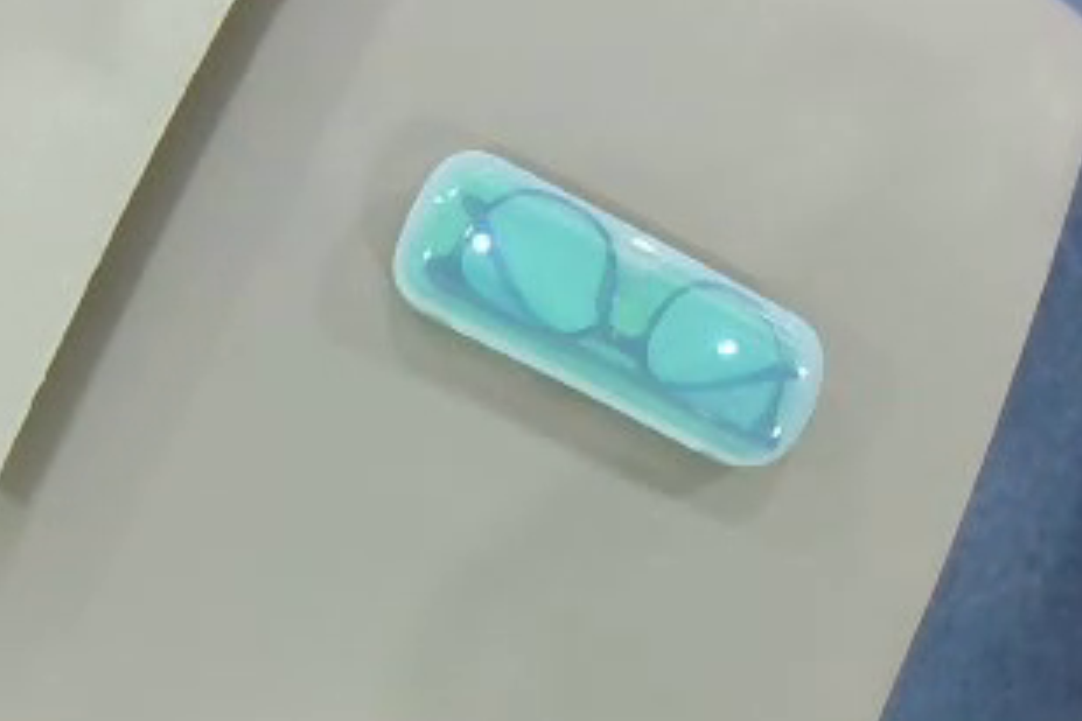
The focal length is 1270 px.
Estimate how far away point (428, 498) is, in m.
0.457
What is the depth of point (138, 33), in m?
0.385
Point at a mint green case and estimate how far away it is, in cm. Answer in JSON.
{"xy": [505, 257], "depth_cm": 43.1}
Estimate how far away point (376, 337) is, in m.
0.451
